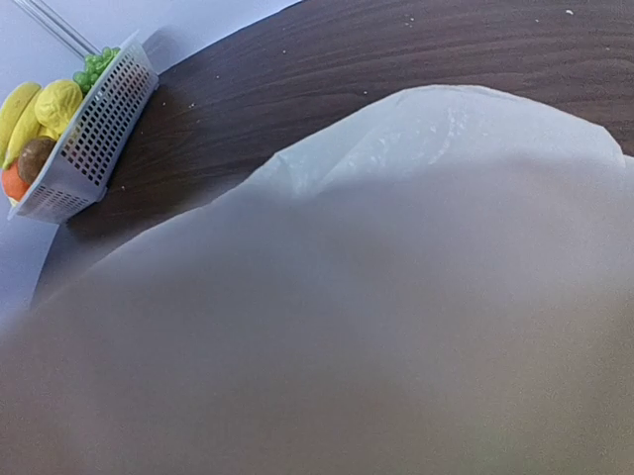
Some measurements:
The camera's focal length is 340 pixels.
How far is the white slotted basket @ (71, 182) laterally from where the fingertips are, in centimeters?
left: 33.3
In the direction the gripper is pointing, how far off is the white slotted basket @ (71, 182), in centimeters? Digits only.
29.1
